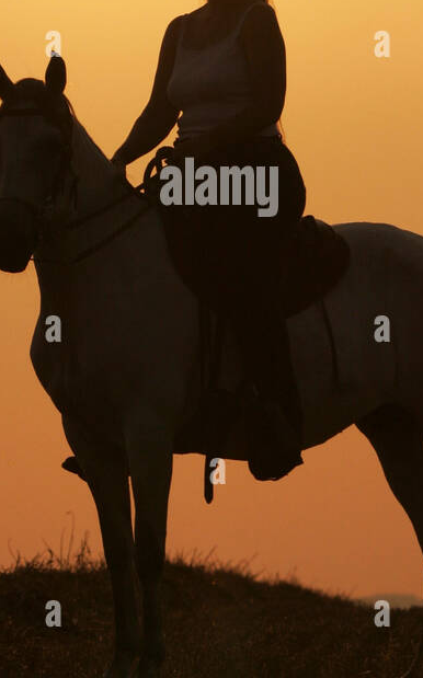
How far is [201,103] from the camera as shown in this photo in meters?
10.4

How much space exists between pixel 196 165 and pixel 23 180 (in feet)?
4.40

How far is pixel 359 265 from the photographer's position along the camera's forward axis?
1157 cm

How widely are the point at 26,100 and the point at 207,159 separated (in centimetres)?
130

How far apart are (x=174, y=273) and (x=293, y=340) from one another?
1.08 m

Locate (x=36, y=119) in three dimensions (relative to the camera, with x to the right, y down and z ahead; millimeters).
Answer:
(-953, -1193, 9443)

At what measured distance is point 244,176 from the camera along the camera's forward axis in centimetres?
1036

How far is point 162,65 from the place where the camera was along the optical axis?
10.9 m

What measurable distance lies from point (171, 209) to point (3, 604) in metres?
5.41

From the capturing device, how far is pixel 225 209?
1033 cm

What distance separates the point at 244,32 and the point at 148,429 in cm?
244

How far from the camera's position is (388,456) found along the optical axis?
12477mm

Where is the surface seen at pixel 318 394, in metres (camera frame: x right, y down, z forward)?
(0.68, 0.36, 11.15)

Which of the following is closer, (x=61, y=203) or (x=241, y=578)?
(x=61, y=203)

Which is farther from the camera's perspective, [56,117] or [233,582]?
[233,582]

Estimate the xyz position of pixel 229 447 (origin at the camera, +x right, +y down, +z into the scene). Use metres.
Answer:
(0.11, 0.67, 10.88)

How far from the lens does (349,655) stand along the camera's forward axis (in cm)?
1232

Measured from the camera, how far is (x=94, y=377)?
10.0 m

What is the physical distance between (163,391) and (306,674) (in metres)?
2.50

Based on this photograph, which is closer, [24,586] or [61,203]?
[61,203]

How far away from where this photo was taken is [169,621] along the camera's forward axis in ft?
49.4
